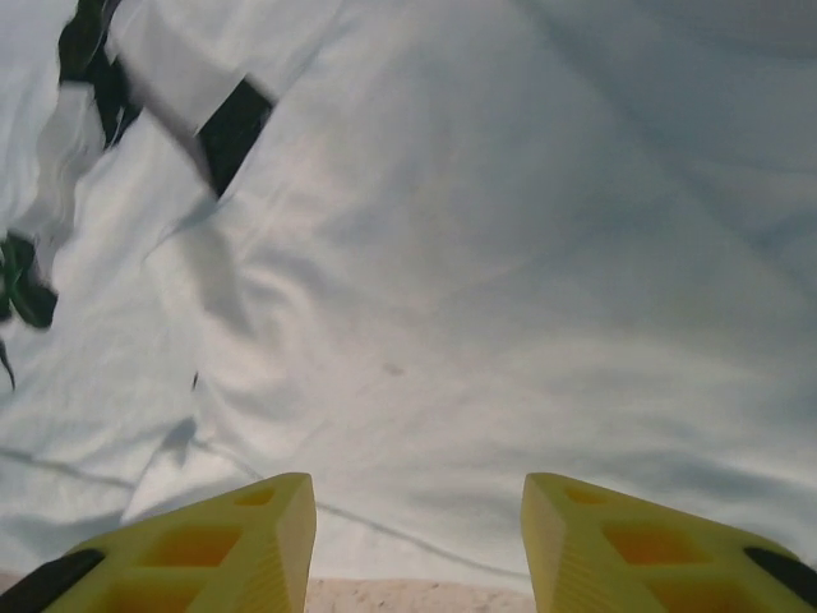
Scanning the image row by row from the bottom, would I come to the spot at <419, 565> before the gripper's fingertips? Yes.
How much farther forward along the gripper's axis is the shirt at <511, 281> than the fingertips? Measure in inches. 2.4 inches.
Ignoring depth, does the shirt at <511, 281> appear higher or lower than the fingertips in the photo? Higher.
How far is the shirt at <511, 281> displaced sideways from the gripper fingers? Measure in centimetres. Right: 2.6 centimetres.
